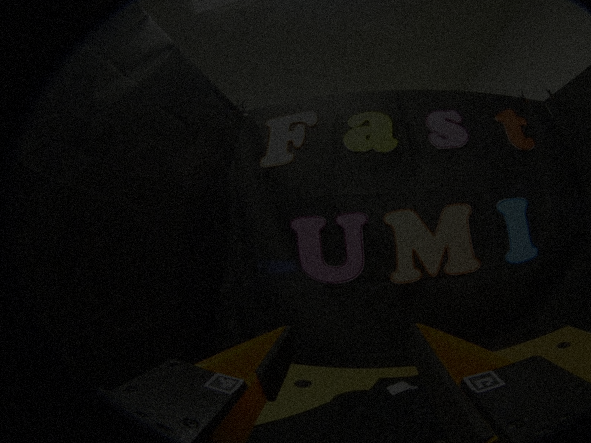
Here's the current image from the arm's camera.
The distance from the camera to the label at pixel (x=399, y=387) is 0.406 m.
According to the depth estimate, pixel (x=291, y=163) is 0.988 m from the camera.
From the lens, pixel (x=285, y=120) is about 1.079 m away.
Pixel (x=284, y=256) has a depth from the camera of 0.899 m.
